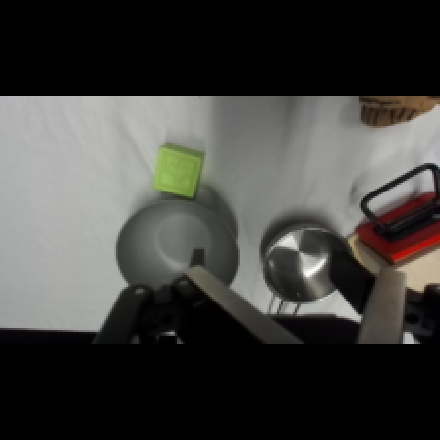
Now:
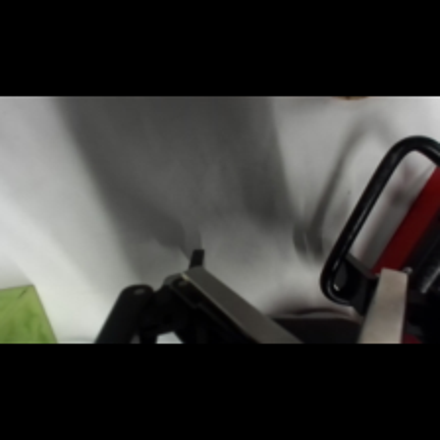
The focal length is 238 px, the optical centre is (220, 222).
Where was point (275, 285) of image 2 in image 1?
[297, 199]
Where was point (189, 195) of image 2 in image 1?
[281, 141]
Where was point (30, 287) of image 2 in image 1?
[203, 153]
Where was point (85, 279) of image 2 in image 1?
[224, 159]
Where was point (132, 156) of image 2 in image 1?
[267, 116]
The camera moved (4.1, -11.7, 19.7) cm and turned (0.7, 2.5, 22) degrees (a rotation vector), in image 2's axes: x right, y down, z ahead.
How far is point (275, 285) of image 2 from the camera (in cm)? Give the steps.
Same point in image 1: (297, 199)
Lens distortion: small
Without the rotation = (297, 199) rotated by (-0.7, -2.5, -22) degrees = (272, 177)
Parallax in y = 177 - 285 = -108 px
Pixels from centre = 177 - 222 = -45 px
Depth = (focal length * move down - pixels from centre * move ahead) / parallax = (238 * (-11.7) - (-45) * 19.7) / (-108) = (-2784.6 - (-886.5)) / (-108) = -1898.1 / (-108) = 17.6 cm
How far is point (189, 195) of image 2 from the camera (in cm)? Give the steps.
Same point in image 1: (281, 141)
Lens distortion: small
Without the rotation = (281, 141) rotated by (-0.7, -2.5, -22) degrees = (236, 130)
Parallax in y = 130 - 195 = -65 px
Pixels from centre = 130 - 222 = -92 px
Depth = (focal length * move down - pixels from centre * move ahead) / parallax = (238 * (-11.7) - (-92) * 19.7) / (-65) = (-2784.6 - (-1812.4)) / (-65) = -972.2 / (-65) = 15.0 cm
